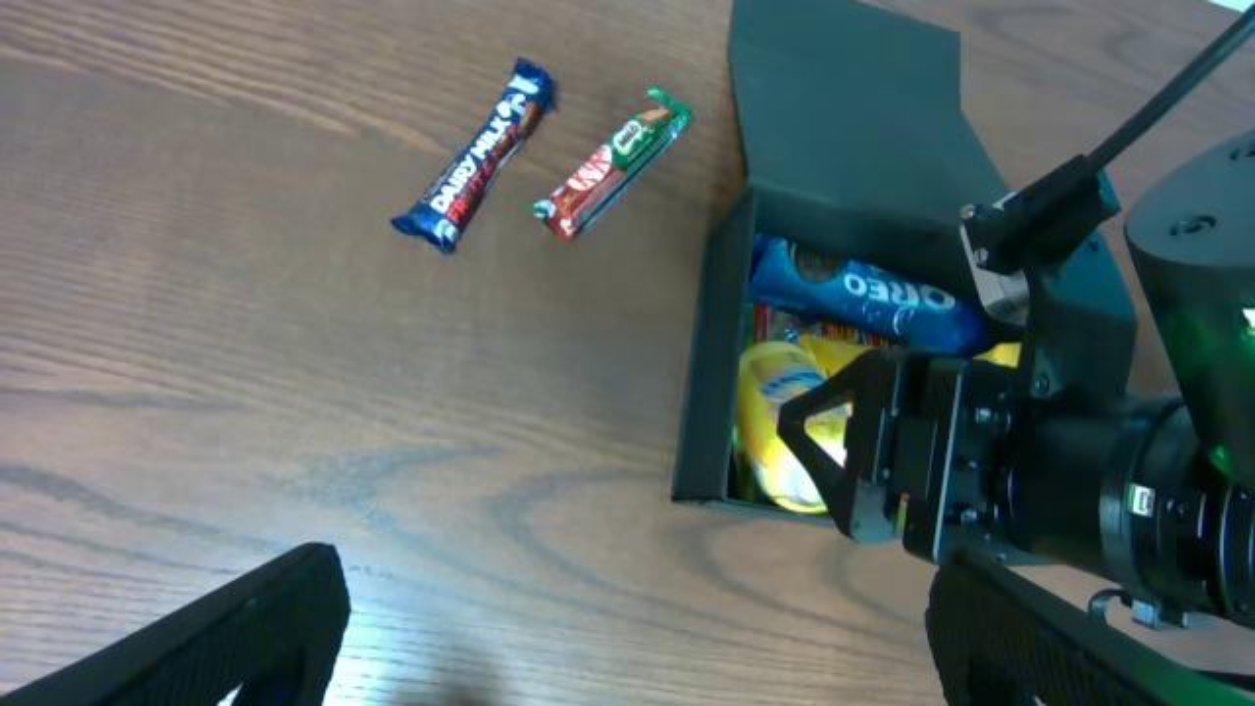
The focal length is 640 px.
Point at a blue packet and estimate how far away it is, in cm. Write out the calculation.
Location: (838, 291)
Edge pixels: (863, 328), (880, 268)
Size in pixels = sqrt((880 - 863)^2 + (328 - 268)^2) = 62 px
Real size: about 4.0 cm
Depth = focal length * real size / size in pixels = 640 * 4.0 / 62 = 41.3 cm
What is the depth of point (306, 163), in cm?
39.3
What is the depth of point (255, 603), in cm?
7.4
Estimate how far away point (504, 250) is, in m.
0.407
